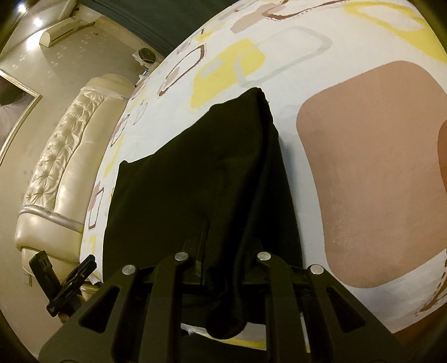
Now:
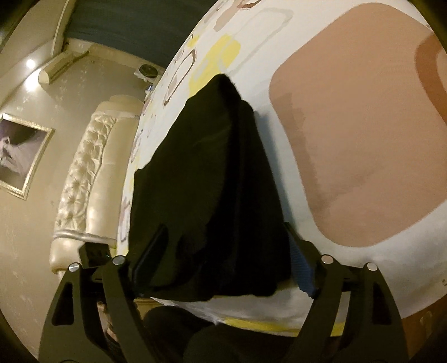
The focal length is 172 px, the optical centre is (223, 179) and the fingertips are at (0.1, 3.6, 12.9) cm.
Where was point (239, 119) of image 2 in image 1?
[268, 143]
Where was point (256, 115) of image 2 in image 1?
[280, 141]
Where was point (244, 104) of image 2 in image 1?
[273, 127]
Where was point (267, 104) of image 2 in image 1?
[293, 133]
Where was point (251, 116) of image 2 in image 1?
[278, 142]
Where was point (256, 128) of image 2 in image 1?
[282, 156]
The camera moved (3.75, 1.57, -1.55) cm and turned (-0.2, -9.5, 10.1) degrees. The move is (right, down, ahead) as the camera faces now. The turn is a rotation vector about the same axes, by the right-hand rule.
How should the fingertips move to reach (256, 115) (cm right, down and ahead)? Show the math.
In image 1: (280, 141)
Lens distortion: small
Corrected for the turn = (280, 141) rotated by (0.2, 9.5, -10.1) degrees = (305, 125)
Parallax in x = 305 - 256 = 49 px
Pixels from centre = 305 - 223 = 82 px
Depth = (focal length * move right - pixels from centre * move ahead) / parallax = (172 * 3.75 - 82 * (-1.55)) / 49 = (645 - (-127.1)) / 49 = 772.1 / 49 = 15.8 cm
Right of the camera ≈ 3.2 cm
Down from the camera ≈ -6.3 cm
Offset = (right, down, depth) - fingertips = (3.2, -6.3, 15.8) - (0.1, 3.6, 12.9) = (3.1, -9.9, 2.9) cm
Between the fingers? no
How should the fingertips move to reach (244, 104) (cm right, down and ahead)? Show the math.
In image 1: (273, 127)
Lens distortion: small
Corrected for the turn = (273, 127) rotated by (0.2, 9.5, -10.1) degrees = (295, 112)
Parallax in x = 295 - 244 = 51 px
Pixels from centre = 295 - 223 = 72 px
Depth = (focal length * move right - pixels from centre * move ahead) / parallax = (172 * 3.75 - 72 * (-1.55)) / 51 = (645 - (-111.6)) / 51 = 756.6 / 51 = 14.8 cm
Right of the camera ≈ 1.9 cm
Down from the camera ≈ -6.9 cm
Offset = (right, down, depth) - fingertips = (1.9, -6.9, 14.8) - (0.1, 3.6, 12.9) = (1.8, -10.5, 1.9) cm
Between the fingers? no
